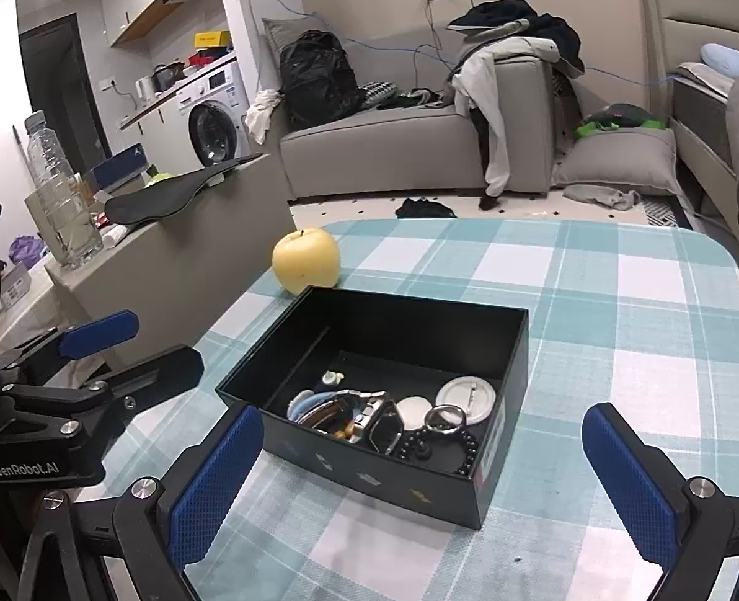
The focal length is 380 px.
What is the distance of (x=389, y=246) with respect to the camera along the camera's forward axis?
0.475 metres

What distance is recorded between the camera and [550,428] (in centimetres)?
22.0

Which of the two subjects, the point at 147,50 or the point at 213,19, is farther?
the point at 147,50

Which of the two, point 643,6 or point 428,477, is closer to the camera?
point 428,477

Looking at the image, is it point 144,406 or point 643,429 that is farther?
point 643,429

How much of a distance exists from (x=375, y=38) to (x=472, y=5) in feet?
1.685

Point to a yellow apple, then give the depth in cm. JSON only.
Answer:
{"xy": [307, 260], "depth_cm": 38.1}

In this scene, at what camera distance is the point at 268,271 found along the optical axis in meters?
0.508

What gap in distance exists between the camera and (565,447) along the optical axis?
0.205 m

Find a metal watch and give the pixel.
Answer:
[352,410]

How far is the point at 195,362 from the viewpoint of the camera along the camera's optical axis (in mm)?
147

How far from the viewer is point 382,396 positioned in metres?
0.238

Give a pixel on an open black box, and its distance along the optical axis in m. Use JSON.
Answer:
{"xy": [414, 491], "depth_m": 0.178}

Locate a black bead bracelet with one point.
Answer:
(439, 445)

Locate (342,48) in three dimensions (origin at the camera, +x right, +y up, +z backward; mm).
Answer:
(-162, 1132, -1460)

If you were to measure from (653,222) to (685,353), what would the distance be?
3.270 feet

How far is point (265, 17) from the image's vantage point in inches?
61.33

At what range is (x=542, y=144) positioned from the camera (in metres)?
1.113

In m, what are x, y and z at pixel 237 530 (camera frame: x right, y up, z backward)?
(-0.097, -0.157, -0.218)

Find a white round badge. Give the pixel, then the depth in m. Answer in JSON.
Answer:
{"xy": [467, 395], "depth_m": 0.257}

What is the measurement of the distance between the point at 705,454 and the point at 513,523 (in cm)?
13.5

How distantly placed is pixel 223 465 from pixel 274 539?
16.8 centimetres
